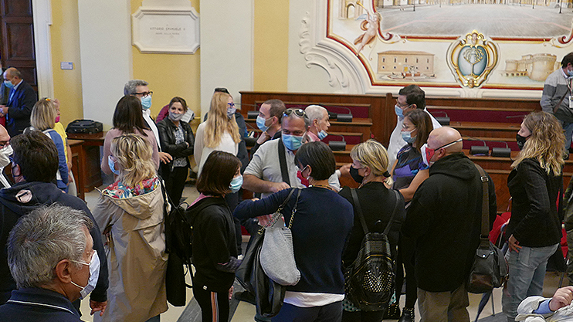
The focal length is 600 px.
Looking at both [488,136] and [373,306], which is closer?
[373,306]

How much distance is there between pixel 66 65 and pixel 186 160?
4012 millimetres

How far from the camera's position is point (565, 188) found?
22.9 feet

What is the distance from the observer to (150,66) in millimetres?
8953

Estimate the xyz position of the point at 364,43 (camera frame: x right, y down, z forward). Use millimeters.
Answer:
(1129, -1686, 8761)

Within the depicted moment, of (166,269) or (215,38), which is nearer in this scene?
(166,269)

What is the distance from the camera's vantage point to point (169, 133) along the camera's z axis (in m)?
5.88

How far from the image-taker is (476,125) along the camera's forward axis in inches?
330

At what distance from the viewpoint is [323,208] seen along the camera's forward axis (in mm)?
2859

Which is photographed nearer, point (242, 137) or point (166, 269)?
point (166, 269)

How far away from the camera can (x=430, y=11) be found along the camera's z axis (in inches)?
340

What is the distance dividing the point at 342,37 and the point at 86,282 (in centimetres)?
743

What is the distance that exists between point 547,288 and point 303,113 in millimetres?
2685

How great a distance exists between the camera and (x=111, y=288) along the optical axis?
125 inches

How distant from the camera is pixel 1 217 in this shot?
8.70ft

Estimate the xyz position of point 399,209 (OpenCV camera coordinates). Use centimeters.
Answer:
(59, 25, 313)

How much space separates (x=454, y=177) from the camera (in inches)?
130

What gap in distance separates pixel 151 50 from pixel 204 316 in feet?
21.2

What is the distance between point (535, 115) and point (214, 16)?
5.68 m

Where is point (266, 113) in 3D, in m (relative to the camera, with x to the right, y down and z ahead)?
(-0.18, -0.43, 5.55)

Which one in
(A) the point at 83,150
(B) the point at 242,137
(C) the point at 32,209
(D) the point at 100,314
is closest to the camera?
(C) the point at 32,209

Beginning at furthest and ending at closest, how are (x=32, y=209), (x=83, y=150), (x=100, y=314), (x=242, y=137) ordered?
1. (x=83, y=150)
2. (x=242, y=137)
3. (x=100, y=314)
4. (x=32, y=209)

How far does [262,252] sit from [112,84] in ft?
21.7
